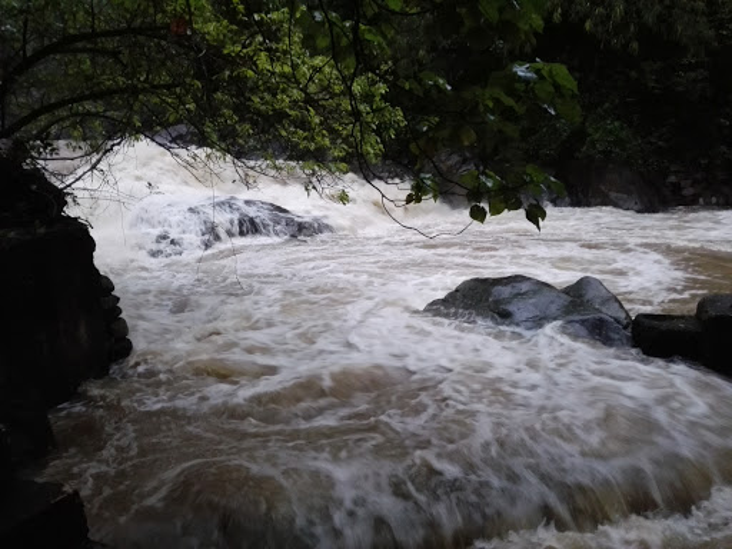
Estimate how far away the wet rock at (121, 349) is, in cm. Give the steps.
Endpoints: (122, 338), (121, 359)
Physical size ≈ 16.5 cm
Size in pixels = √((122 - 121)² + (359 - 338)²) = 21 px
Focal length ≈ 540 px
Distance from the camera = focal length · physical size / size in pixels = 540 · 16.5 / 21 = 424.3 cm
